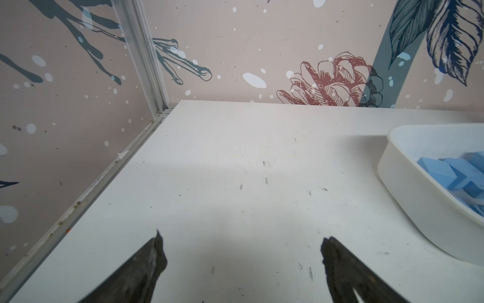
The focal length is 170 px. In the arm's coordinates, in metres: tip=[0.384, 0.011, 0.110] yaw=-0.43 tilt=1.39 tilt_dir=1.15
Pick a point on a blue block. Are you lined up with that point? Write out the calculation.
Blue block: pixel (439, 169)
Going straight down, the gripper lands at: (241, 300)
Gap right in the picture ≈ 0.264 m
Gap up in the picture ≈ 0.119 m
Picture right, in the arm's axes = (cos(yaw), sin(yaw)) = (cos(-0.43), sin(-0.43)) = (0.909, -0.417)
Picture up, in the arm's axes = (-sin(yaw), cos(yaw)) = (0.417, 0.909)
Move = gap right × picture right + gap up × picture up = 0.264 × (0.909, -0.417) + 0.119 × (0.417, 0.909) = (0.290, -0.002) m
Target = tip + move = (0.384, 0.011) + (0.290, -0.002) = (0.674, 0.009) m
Length of the move = √(0.290² + (-0.002)²) = 0.290 m
Lined up (within 0.02 m)? 0.290 ≥ 0.02, so no
